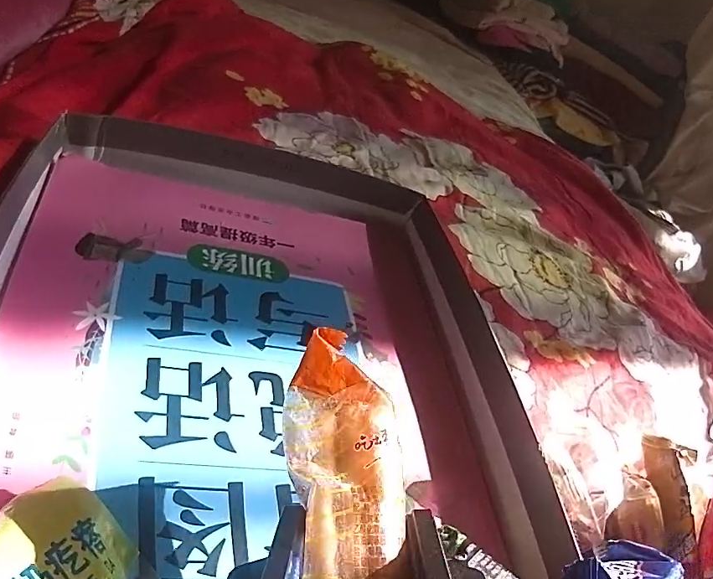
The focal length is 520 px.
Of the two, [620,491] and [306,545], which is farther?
[620,491]

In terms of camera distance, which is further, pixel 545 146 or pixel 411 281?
pixel 545 146

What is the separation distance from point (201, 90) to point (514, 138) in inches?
18.49

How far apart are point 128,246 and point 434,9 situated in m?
1.962

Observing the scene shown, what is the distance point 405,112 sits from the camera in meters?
0.550

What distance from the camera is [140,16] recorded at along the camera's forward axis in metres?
0.453

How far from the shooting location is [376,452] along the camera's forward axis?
0.105m

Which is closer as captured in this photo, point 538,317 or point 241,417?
point 241,417

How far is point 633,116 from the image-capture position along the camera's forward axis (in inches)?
65.13

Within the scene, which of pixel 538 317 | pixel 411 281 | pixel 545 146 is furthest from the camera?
pixel 545 146

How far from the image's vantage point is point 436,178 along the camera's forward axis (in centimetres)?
41.5

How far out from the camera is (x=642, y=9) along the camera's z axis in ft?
5.606

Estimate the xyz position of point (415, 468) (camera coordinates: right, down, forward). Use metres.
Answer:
(0.024, 0.072, 0.201)

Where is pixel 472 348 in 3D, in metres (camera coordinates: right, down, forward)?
(0.058, 0.029, 0.251)

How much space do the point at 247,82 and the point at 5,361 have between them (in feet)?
1.087

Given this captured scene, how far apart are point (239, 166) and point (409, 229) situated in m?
0.111

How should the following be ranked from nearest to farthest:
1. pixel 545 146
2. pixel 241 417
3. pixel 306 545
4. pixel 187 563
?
1. pixel 306 545
2. pixel 187 563
3. pixel 241 417
4. pixel 545 146

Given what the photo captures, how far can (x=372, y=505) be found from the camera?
98 millimetres

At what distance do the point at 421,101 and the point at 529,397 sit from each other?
42.5cm

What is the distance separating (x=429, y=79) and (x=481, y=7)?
3.353ft

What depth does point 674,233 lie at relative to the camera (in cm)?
129.9

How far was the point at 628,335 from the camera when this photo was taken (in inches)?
13.46

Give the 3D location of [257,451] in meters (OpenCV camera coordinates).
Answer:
(-0.036, 0.057, 0.177)
